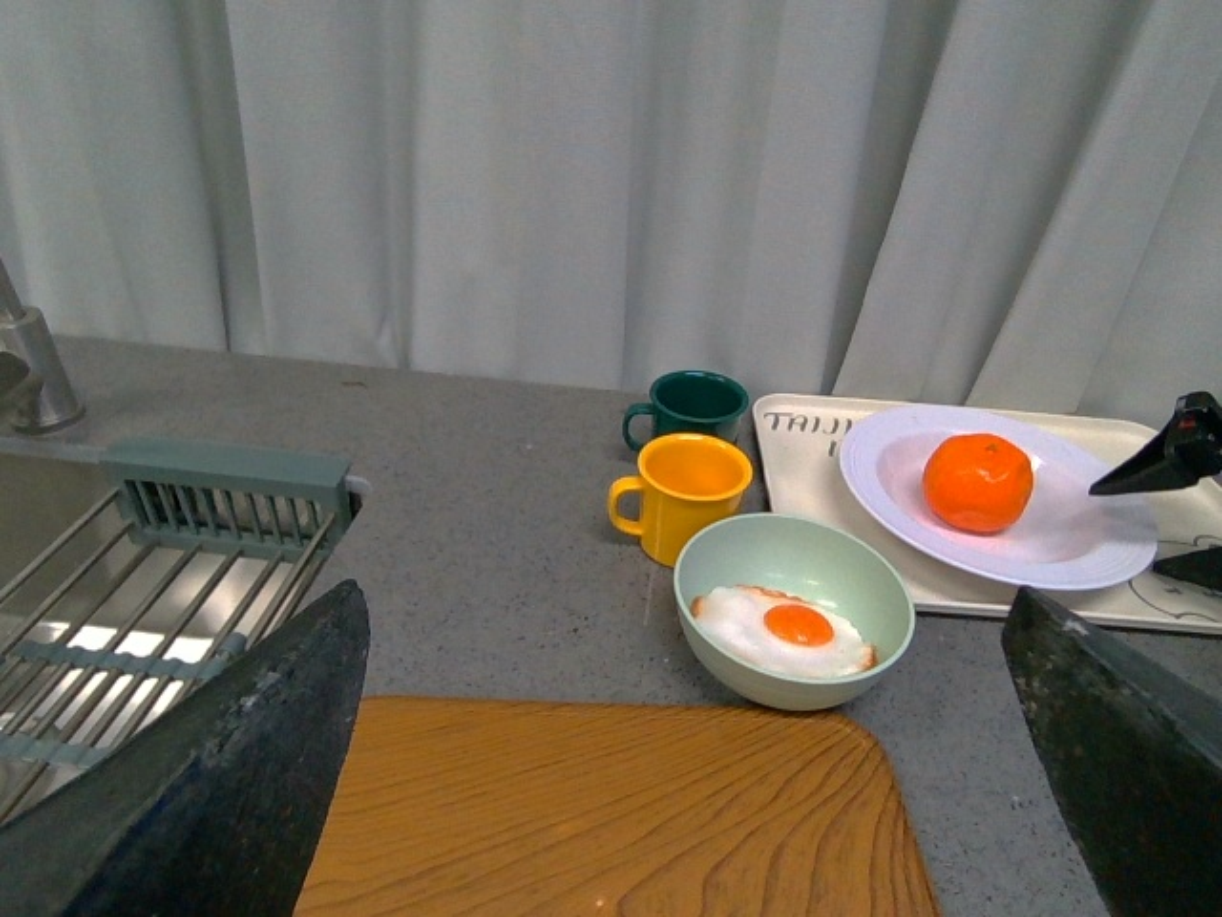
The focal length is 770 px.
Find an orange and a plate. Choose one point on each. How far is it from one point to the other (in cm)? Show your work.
Orange: pixel (978, 482), depth ≈ 53.5 cm
Plate: pixel (1075, 539), depth ≈ 56.9 cm
Difference in the image plane ≈ 10.1 cm
Depth difference = 56.9 - 53.5 = 3.4 cm
Distance = √(difference in the image plane² + depth difference²) = √(10.1² + 3.4²) = 10.7 cm
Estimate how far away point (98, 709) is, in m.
0.487
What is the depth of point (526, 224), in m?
0.653
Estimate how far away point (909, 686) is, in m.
0.451
